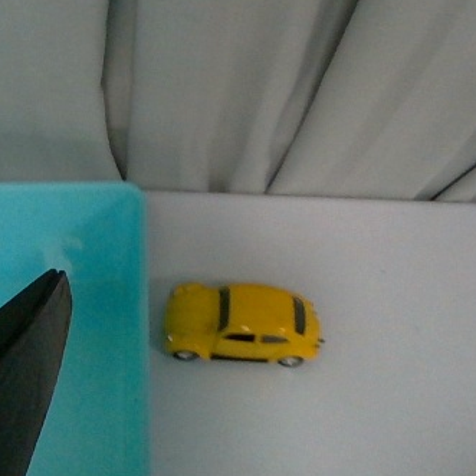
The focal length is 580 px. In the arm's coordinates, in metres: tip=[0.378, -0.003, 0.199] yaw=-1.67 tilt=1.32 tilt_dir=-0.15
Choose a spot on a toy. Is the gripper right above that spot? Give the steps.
Toy: pixel (233, 321)
Spot straight below the gripper: below the picture
Error right in the picture: about 0.030 m
Error up in the picture: about 0.122 m
Picture right, in the arm's axes = (cos(yaw), sin(yaw)) = (cos(-1.67), sin(-1.67)) = (-0.099, -0.995)
Picture up, in the arm's axes = (-sin(yaw), cos(yaw)) = (0.995, -0.099)
Move = error right * picture right + error up * picture up = 0.030 * (-0.099, -0.995) + 0.122 * (0.995, -0.099) = (0.118, -0.042) m
Goal = tip + move = (0.378, -0.003) + (0.118, -0.042) = (0.496, -0.045) m
Distance to move = sqrt(0.118^2 + (-0.042)^2) = 0.125 m
Lined up (within 0.02 m)? 0.125 >= 0.02, so no
